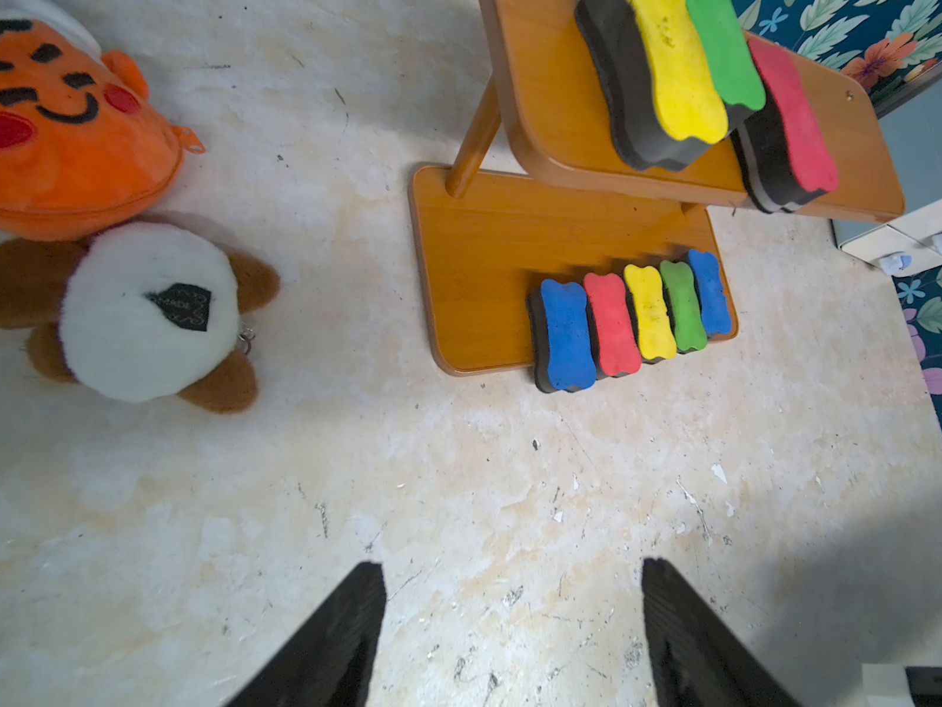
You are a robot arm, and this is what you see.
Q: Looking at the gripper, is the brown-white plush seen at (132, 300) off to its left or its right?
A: left
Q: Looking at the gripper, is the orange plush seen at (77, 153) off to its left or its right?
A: left
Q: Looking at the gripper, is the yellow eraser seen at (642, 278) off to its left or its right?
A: right
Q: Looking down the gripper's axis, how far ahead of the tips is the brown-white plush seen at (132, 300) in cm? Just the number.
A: 9.1
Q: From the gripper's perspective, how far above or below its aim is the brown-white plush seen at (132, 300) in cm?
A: 3.5 up
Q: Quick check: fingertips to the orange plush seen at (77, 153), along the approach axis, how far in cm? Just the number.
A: 10.7
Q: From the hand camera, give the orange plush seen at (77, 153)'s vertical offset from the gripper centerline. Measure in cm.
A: 8.5 up
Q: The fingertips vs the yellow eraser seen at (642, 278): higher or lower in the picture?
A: lower
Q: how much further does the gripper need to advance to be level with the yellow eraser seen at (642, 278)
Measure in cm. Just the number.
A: 23.6
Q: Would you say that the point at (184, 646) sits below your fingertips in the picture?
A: yes
